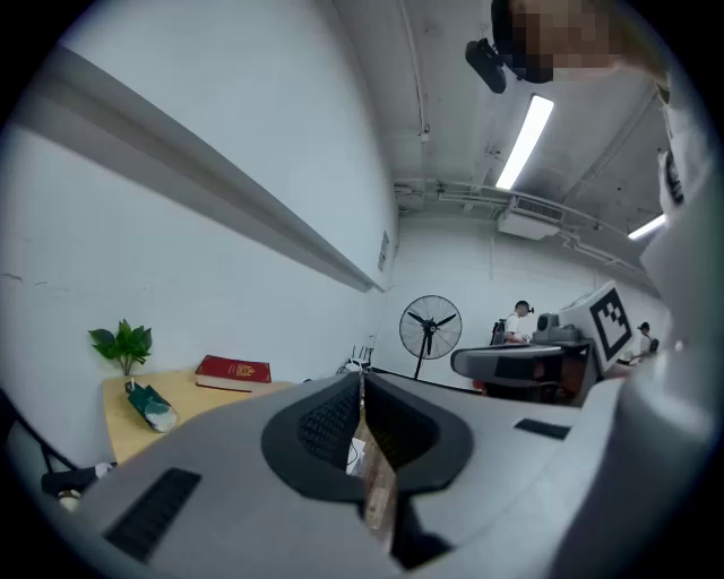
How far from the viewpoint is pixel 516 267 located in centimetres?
267.2

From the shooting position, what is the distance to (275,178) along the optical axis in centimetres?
57.7

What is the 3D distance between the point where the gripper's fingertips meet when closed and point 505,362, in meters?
0.120

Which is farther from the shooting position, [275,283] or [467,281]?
[467,281]

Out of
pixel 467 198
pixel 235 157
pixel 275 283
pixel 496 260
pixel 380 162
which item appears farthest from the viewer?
pixel 496 260

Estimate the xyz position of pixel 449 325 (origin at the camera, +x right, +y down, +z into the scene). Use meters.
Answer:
(1.104, 0.449, 1.991)

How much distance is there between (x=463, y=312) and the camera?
9.136 ft

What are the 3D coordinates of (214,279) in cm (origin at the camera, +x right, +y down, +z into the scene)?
(-60.5, -4.0, 57.1)

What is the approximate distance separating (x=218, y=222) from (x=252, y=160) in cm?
27.9

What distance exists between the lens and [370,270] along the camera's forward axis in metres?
2.009

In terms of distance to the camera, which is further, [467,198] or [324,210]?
[467,198]

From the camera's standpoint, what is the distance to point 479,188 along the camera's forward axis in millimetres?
2290

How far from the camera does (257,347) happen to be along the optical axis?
832mm

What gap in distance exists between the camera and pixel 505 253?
277.0 cm

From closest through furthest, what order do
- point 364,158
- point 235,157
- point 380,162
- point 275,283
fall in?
1. point 235,157
2. point 275,283
3. point 364,158
4. point 380,162

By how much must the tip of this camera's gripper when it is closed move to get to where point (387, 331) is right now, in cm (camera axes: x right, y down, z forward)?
(44.9, 71.0, 289.0)

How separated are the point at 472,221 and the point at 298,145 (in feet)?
11.729

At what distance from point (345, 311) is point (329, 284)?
0.545 m

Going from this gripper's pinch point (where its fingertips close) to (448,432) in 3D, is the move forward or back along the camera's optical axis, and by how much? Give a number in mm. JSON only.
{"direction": "back", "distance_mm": 67}

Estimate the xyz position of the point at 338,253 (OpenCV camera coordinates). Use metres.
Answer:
(-0.178, -0.274, 1.280)

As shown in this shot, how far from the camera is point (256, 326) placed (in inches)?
32.04

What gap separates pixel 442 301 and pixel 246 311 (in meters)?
2.038

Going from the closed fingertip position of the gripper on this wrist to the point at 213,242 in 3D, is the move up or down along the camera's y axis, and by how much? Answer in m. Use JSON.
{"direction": "up", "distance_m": 0.241}

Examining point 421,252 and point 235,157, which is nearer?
point 235,157

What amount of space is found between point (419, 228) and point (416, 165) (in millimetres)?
1307

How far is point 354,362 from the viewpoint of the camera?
7.134ft

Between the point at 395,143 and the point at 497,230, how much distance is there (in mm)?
2673
